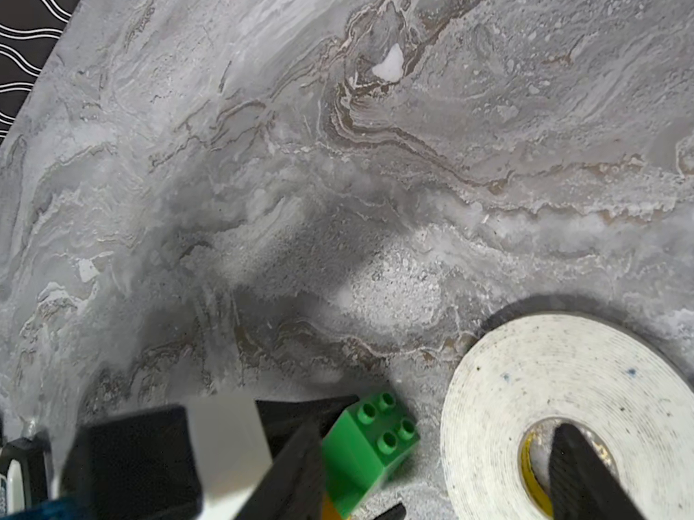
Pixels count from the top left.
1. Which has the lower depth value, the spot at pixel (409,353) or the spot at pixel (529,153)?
spot at pixel (529,153)
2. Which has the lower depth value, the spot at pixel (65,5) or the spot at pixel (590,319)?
spot at pixel (590,319)
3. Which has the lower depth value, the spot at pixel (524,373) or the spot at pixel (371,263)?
spot at pixel (524,373)
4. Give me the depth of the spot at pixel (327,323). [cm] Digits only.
29.0
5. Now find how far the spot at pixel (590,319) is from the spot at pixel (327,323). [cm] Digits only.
15.6
